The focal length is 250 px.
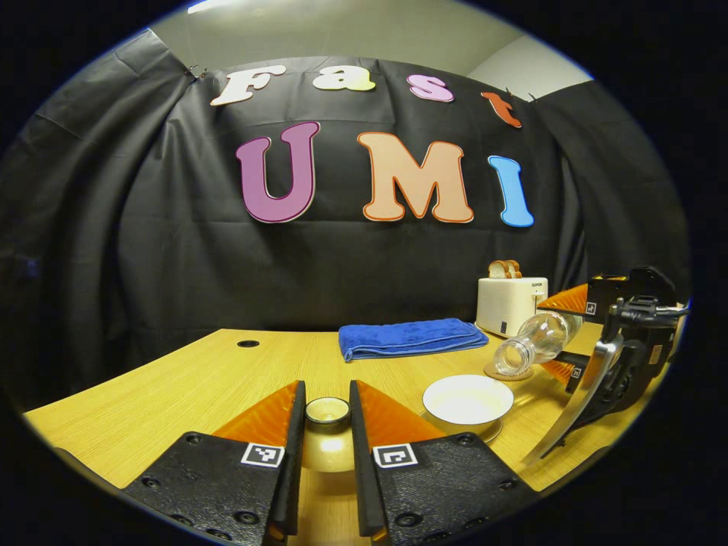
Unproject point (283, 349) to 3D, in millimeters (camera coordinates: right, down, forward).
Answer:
(-179, 198, 505)

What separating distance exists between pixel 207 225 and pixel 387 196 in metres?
0.528

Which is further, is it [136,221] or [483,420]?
[136,221]

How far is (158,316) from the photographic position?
492mm

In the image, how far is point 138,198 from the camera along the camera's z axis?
0.426 meters

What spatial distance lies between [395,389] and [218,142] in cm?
88.5

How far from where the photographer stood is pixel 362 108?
2.162 ft

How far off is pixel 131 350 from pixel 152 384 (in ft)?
1.293

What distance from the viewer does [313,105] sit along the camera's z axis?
0.636 metres

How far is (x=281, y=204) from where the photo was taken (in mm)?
600

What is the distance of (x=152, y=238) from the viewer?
1.550 ft

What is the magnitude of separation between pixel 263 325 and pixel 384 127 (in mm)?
814

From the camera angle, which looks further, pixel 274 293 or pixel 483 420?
pixel 274 293

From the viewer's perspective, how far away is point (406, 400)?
0.294 meters

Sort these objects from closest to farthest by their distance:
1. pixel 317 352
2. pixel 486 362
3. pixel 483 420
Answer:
1. pixel 483 420
2. pixel 486 362
3. pixel 317 352

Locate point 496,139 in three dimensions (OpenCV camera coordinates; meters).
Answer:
(0.549, -0.590, 0.717)

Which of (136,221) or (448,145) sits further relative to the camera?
(448,145)

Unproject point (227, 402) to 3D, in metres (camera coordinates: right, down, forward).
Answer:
(-0.174, 0.198, 0.242)

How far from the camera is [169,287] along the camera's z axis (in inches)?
20.33

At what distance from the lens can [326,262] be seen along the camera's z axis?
2.175 feet

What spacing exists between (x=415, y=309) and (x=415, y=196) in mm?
379

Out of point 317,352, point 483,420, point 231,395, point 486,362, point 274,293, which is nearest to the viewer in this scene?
point 483,420

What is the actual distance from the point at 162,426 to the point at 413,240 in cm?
72.1
